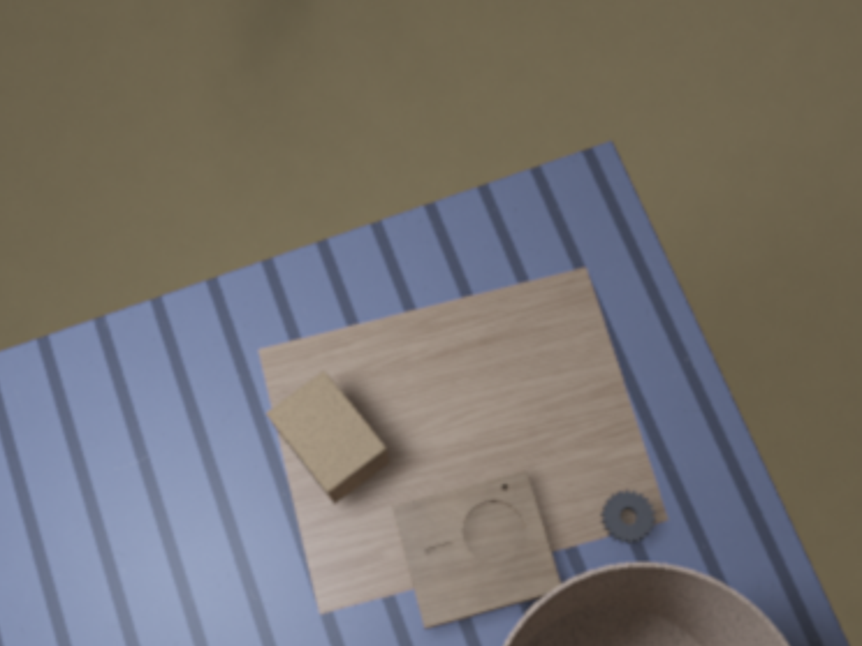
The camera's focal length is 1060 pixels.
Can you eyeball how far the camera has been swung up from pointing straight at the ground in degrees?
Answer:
21
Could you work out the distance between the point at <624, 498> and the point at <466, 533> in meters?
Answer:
0.129
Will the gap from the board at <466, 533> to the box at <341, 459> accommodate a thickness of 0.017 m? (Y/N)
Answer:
Y
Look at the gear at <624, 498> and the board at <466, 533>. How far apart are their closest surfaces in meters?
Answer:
0.047
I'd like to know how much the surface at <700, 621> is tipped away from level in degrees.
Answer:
84
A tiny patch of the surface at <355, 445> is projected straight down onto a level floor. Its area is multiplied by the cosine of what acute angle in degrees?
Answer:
0
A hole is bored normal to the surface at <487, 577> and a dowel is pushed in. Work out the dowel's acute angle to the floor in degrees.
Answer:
90
